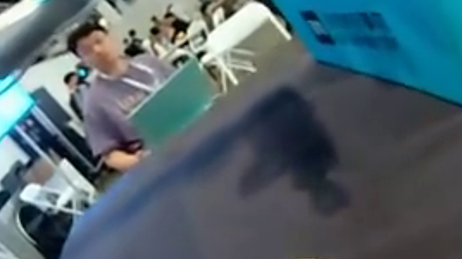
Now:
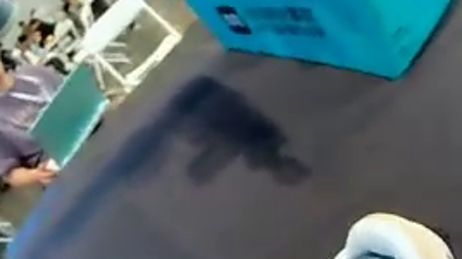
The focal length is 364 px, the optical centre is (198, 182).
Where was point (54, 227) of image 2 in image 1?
[116, 210]
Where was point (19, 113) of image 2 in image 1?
[128, 98]
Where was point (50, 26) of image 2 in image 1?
[185, 24]
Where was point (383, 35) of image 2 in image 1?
[460, 51]
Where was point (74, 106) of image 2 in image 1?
[179, 100]
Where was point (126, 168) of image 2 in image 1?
[192, 166]
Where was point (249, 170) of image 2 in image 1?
[292, 189]
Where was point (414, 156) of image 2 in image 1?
out of view
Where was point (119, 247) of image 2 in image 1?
[156, 242]
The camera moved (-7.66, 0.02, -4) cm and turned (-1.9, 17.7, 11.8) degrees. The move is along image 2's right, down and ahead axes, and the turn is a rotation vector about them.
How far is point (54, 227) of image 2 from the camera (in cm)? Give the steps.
Match in image 1: (116, 210)
Lens distortion: too large to triangulate
Estimated depth ≈ 68.1 cm
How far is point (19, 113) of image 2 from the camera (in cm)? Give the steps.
Match in image 1: (128, 98)
Lens distortion: too large to triangulate
Estimated depth ≈ 145.0 cm
